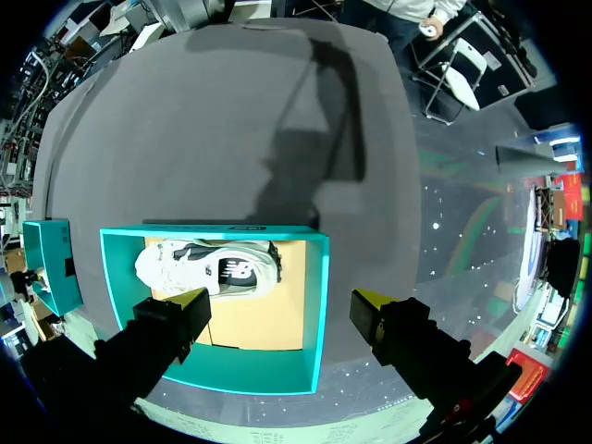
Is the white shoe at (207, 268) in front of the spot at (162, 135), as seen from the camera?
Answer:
Yep.
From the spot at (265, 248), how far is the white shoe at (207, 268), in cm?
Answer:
Approx. 10.3 centimeters.
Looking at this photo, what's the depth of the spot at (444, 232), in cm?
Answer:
Approx. 120.8 centimeters.
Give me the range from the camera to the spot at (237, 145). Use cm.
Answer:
Approx. 36.2 centimeters.
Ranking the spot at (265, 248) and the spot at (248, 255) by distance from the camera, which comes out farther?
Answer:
The spot at (265, 248).
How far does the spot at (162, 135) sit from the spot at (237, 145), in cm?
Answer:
Approx. 19.2 centimeters.
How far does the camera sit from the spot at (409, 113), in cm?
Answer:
Approx. 38.4 centimeters.
